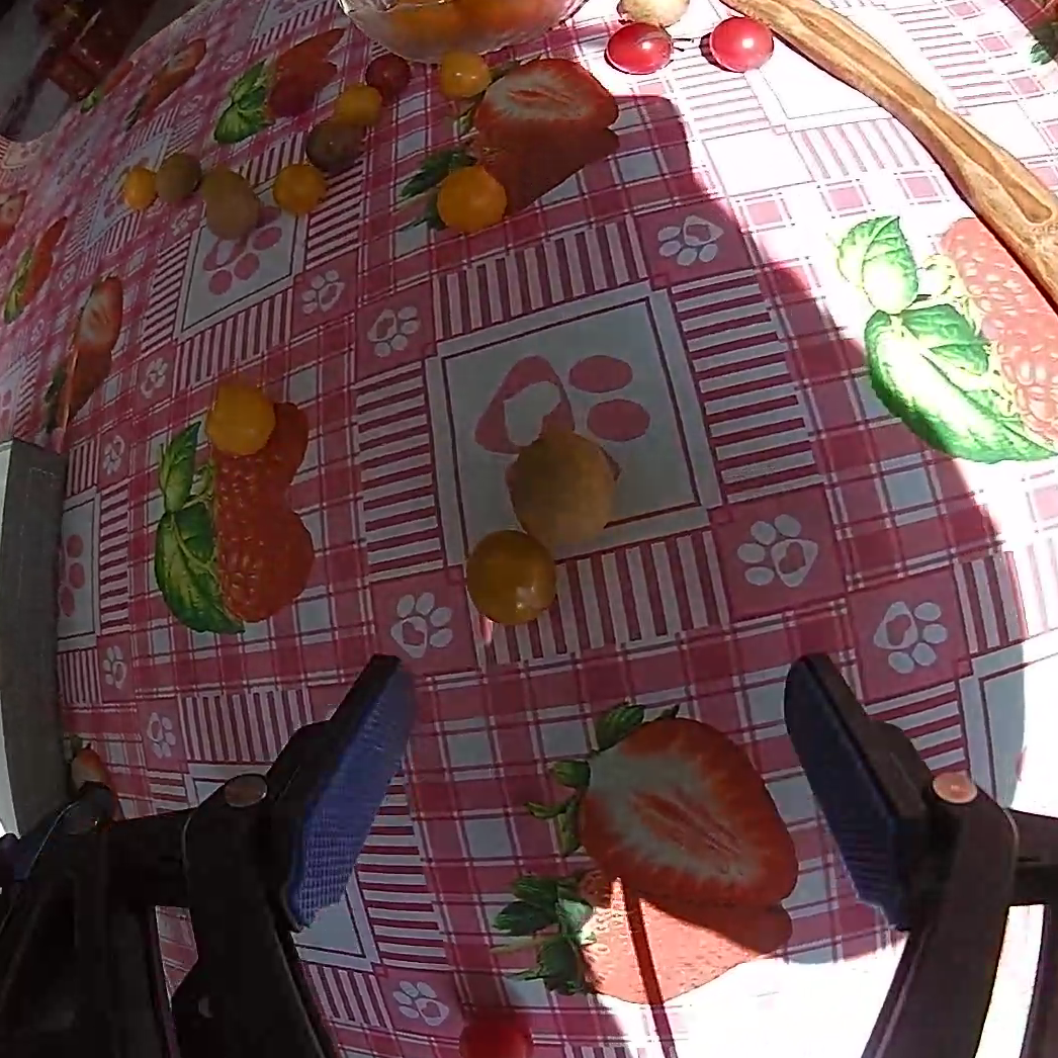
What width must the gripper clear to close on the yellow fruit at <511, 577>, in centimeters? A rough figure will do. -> Approximately 2 centimeters.
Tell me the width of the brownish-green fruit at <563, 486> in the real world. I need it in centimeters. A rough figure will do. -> Approximately 3 centimeters.
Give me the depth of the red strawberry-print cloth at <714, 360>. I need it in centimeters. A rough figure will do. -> Approximately 16 centimeters.
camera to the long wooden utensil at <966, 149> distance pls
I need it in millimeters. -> Approximately 148 millimeters.
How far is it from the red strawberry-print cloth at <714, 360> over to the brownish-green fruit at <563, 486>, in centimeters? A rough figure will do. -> Approximately 5 centimeters.
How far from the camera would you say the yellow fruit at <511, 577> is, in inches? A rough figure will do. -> Approximately 6 inches.
